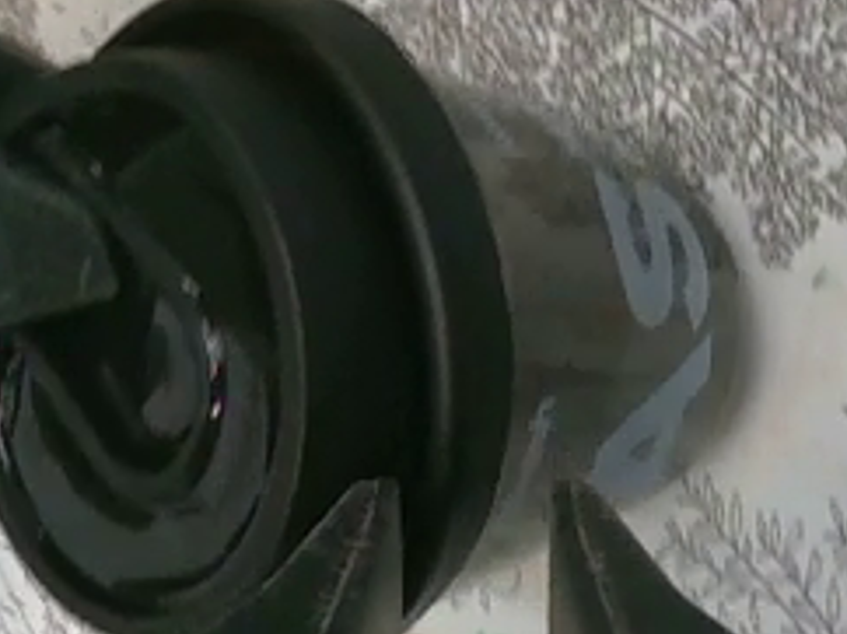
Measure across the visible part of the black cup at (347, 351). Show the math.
Real size ≈ 7.8 cm
Edges: (170, 1), (460, 573)
Size in the image = sqrt((460 - 170)^2 + (573 - 1)^2) = 641 px
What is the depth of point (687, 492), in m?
0.240
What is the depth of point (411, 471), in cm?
14.6
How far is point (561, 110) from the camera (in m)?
0.253
